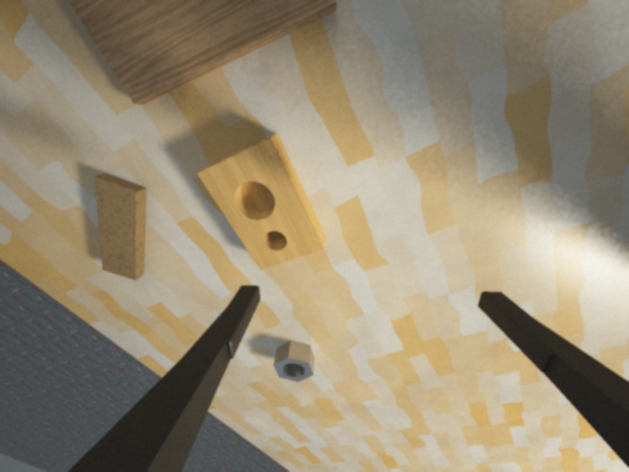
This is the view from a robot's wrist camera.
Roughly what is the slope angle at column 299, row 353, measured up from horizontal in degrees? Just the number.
90

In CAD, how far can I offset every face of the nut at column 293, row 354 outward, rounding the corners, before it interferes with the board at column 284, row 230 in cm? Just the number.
11

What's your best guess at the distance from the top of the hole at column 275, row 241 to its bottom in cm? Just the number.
2

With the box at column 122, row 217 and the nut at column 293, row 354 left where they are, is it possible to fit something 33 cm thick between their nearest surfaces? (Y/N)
N.

